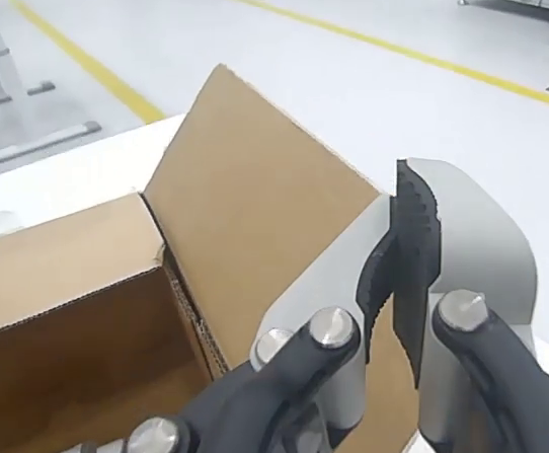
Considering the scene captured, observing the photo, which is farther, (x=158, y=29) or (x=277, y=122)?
(x=158, y=29)

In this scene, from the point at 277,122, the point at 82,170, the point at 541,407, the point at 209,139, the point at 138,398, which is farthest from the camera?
the point at 82,170

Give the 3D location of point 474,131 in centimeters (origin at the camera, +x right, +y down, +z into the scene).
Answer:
(80.1, -38.9, 191.6)

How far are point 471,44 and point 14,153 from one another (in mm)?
2364

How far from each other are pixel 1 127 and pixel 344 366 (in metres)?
2.790

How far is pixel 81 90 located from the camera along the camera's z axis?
2.748 meters

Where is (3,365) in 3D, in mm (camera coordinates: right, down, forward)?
(-186, 97, 391)

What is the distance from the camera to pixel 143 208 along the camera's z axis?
1.257 ft

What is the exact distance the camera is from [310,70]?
2645mm

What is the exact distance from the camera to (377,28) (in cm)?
307.7

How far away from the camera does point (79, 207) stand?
71.6 cm

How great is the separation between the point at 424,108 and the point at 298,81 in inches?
28.67

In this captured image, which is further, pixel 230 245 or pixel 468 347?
pixel 230 245

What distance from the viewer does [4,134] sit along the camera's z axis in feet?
8.134

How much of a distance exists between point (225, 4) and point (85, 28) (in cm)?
93.7

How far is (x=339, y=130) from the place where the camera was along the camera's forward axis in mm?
2088

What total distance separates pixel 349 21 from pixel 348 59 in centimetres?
65.4

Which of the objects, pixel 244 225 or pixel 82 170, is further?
pixel 82 170

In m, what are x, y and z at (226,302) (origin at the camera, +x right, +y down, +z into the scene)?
(-0.028, 0.044, 0.291)

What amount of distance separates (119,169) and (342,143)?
133.2 centimetres

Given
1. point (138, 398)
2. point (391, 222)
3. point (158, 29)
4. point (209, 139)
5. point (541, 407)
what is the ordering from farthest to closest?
1. point (158, 29)
2. point (138, 398)
3. point (209, 139)
4. point (391, 222)
5. point (541, 407)

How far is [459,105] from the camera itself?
2108 mm

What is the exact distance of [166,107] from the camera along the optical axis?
8.176 ft
